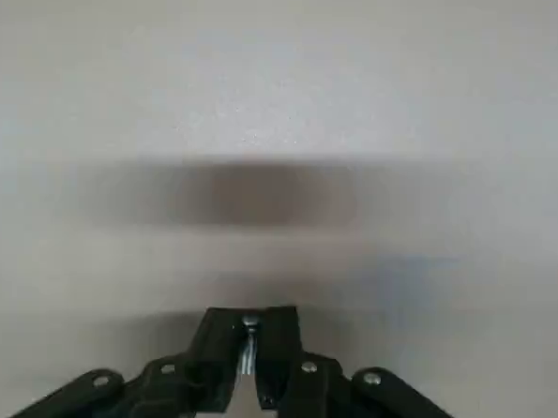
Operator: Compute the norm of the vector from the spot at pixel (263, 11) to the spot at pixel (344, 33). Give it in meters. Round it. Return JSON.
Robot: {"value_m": 0.03}
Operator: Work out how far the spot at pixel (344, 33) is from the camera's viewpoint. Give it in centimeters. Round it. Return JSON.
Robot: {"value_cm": 15}
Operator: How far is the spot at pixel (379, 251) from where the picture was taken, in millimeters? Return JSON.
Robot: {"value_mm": 162}
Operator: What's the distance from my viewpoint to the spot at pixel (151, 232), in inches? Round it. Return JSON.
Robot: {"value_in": 6}
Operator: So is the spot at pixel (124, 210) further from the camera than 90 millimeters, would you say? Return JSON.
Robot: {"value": true}
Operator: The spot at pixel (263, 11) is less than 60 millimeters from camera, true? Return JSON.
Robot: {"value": false}
